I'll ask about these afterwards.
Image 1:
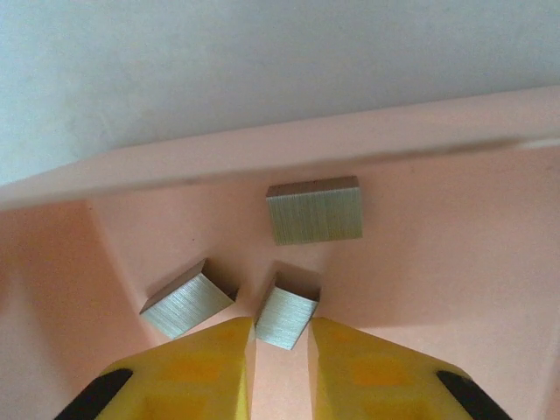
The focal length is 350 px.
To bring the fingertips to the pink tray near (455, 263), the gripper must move 4.1 centimeters right, 2.4 centimeters up and 0.2 centimeters back.
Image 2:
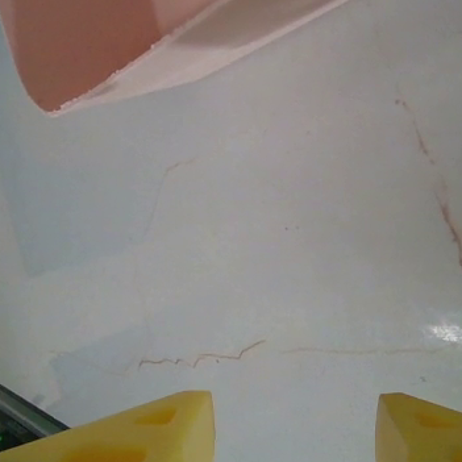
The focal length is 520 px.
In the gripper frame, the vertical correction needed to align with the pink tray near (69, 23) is 6.0 centimeters up.
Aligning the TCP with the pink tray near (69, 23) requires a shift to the left.
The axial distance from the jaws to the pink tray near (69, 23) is 8.2 centimeters.
